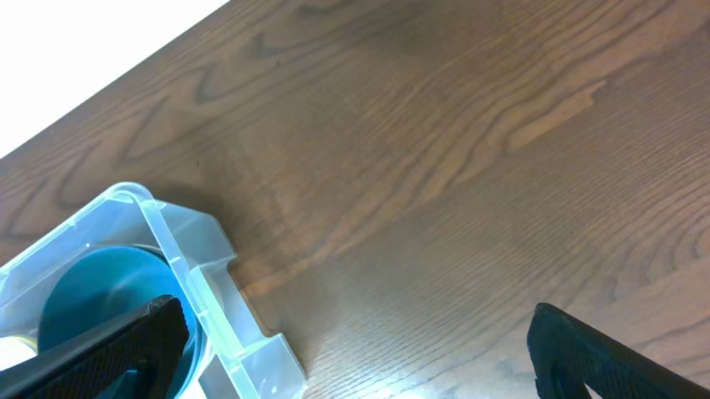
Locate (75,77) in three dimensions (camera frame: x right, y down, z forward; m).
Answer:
(-0.358, -0.157, 0.463)

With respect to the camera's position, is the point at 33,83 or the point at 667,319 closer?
the point at 667,319

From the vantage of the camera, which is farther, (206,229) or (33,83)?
(33,83)

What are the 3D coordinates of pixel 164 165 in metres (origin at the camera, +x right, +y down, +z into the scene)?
(-0.241, -0.042, 0.461)

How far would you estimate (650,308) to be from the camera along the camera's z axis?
0.350 metres

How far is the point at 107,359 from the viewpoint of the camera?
0.232ft

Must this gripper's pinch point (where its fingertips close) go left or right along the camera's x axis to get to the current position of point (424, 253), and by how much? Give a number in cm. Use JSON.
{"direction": "right", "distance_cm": 7.9}

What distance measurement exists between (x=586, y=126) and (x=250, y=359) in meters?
0.403

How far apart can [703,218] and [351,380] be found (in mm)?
392

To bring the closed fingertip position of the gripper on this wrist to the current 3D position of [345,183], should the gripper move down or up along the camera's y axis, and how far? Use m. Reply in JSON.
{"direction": "up", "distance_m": 0.052}

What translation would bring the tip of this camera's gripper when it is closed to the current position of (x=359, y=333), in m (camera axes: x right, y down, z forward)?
(0.009, 0.115, 0.305)

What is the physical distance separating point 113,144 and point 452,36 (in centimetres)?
45.2

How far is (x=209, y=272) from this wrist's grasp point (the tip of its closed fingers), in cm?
30.6

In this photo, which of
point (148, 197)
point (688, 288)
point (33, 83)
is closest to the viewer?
point (148, 197)

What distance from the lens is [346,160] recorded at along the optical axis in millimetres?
418

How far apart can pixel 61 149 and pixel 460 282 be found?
55.2cm

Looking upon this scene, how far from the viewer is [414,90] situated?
0.410m

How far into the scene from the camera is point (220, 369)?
1.374 feet

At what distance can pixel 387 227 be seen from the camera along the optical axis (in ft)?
1.322

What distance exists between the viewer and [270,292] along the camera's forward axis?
0.422m

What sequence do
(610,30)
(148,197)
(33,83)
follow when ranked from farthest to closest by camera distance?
(33,83) > (610,30) > (148,197)

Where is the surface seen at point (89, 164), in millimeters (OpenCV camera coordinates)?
(-355, -45, 482)

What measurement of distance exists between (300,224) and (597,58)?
36.9 cm

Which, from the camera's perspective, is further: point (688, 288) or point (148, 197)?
point (688, 288)

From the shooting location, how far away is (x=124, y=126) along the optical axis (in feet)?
1.563

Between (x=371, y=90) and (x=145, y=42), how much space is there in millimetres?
303

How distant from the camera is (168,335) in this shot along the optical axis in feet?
0.300
